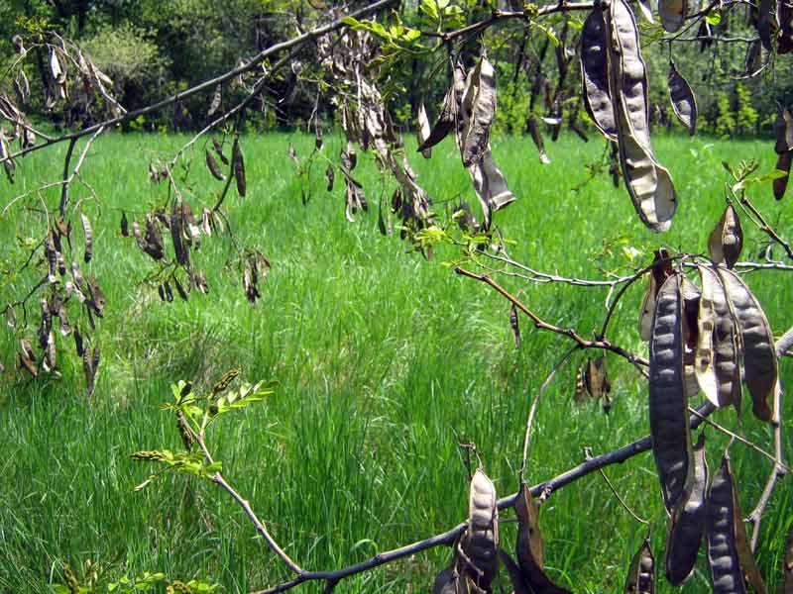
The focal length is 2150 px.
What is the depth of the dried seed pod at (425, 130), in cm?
115.4
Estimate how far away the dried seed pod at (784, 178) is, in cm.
123.0
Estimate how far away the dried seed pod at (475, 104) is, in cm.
102.7
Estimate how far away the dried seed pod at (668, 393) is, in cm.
90.1
